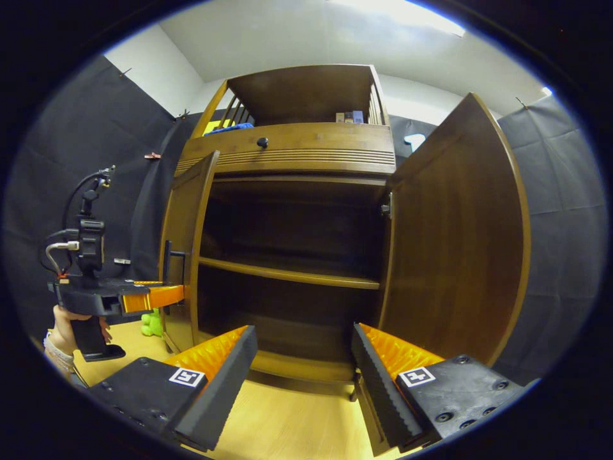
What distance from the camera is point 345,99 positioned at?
713 millimetres

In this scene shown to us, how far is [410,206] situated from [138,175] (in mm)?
1323

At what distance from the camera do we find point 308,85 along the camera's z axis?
25.68 inches

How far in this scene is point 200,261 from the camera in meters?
0.42

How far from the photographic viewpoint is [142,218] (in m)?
0.89

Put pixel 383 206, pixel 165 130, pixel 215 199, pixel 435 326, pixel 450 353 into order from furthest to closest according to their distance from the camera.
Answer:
pixel 165 130 > pixel 215 199 > pixel 383 206 > pixel 435 326 > pixel 450 353

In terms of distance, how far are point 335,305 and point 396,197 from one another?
0.55 metres

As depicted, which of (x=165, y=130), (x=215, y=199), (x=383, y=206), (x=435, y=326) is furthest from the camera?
(x=165, y=130)

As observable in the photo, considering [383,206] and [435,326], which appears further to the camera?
[383,206]

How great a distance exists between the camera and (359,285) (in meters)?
0.35

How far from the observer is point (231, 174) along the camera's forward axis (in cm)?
44.5

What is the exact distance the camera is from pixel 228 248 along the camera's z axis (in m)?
0.78

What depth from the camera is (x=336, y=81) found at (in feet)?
2.00

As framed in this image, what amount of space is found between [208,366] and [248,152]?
18.55 inches

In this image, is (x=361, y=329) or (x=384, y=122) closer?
(x=361, y=329)

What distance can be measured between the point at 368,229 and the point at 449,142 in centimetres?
59.1

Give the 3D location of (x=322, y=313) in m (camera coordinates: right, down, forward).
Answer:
(0.062, 0.353, 0.707)

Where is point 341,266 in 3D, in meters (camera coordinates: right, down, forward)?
(0.126, 0.148, 0.724)

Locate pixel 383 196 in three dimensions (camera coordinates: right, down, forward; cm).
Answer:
(17.3, -8.6, 43.2)

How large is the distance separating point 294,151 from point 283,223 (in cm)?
40.3

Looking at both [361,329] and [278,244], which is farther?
[278,244]

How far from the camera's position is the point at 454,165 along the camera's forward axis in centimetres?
15.0

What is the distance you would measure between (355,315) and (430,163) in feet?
2.19
